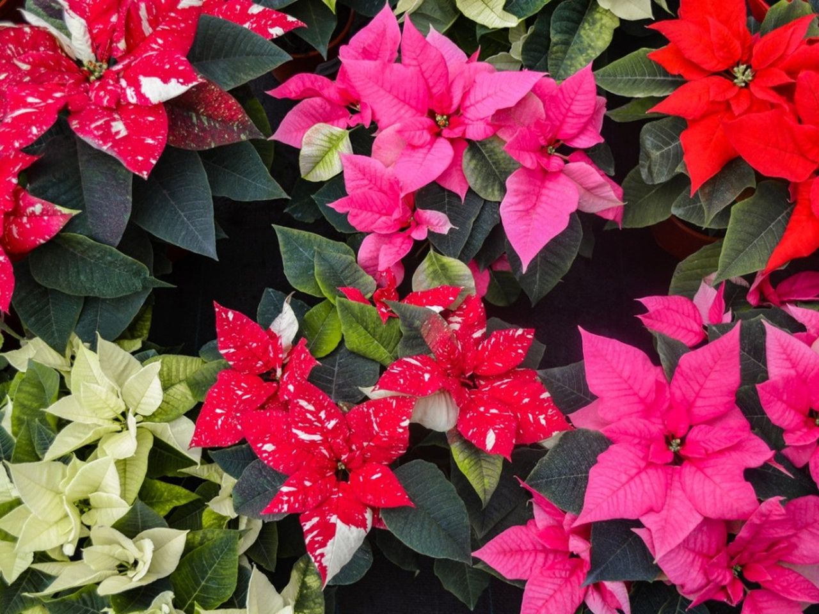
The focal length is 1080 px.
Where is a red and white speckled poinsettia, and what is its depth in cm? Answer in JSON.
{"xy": [333, 467], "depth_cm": 112.8}
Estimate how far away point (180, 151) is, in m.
1.259
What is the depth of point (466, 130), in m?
1.217
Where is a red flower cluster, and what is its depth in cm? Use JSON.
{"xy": [477, 383], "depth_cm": 117.8}
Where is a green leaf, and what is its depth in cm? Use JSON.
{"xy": [86, 268], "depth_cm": 122.7}
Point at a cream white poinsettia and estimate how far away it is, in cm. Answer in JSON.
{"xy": [118, 561], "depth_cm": 114.2}
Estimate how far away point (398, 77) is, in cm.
120.0
